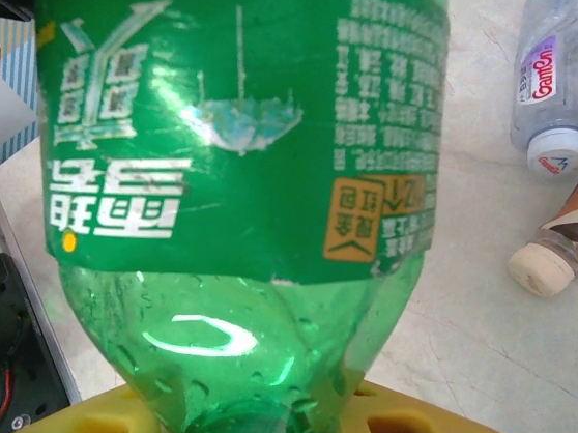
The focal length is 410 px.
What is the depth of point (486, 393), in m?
0.246
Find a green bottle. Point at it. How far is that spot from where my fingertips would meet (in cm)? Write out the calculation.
Where the fingertips would meet: pixel (249, 397), depth ≈ 9.3 cm
Green bottle: pixel (241, 143), depth ≈ 5.3 cm
Forward = object depth − fingertip depth = 5.3 − 9.3 = -4.0 cm
Right of the fingertips ≈ -0.2 cm
Down from the fingertips ≈ -4.8 cm
Distance = √(forward² + right² + down²) = √((-4.0)² + (-0.2)² + (-4.8)²) = 6.3 cm
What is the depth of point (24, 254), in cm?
42.9
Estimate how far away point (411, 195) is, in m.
0.063
